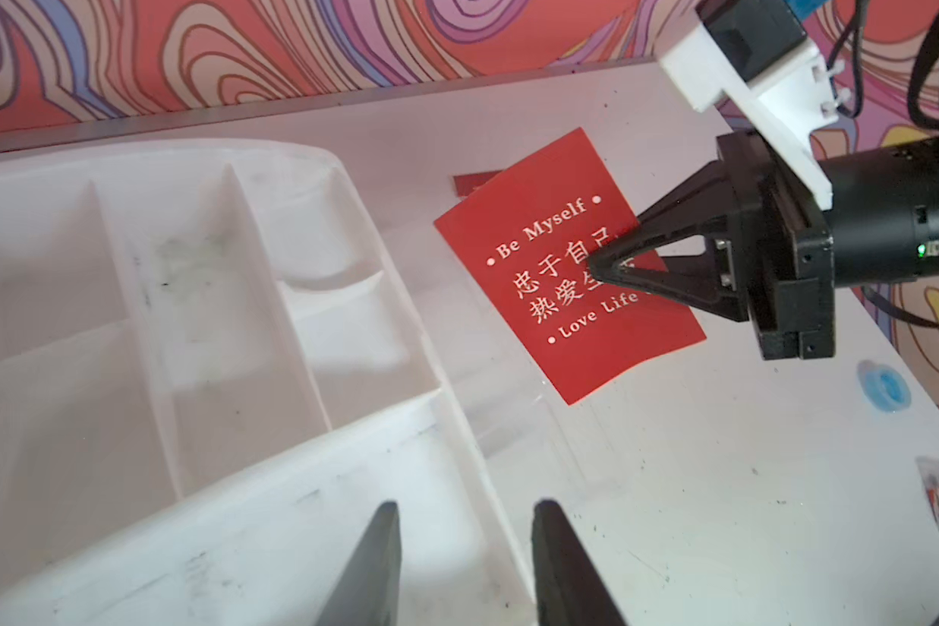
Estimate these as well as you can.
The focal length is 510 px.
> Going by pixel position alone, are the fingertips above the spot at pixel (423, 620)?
yes
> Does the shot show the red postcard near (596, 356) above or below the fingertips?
above
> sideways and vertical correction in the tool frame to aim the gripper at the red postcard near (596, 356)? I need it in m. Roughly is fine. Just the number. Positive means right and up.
[0.08, -0.11]
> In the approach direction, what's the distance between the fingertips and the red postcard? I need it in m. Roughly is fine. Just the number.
0.19
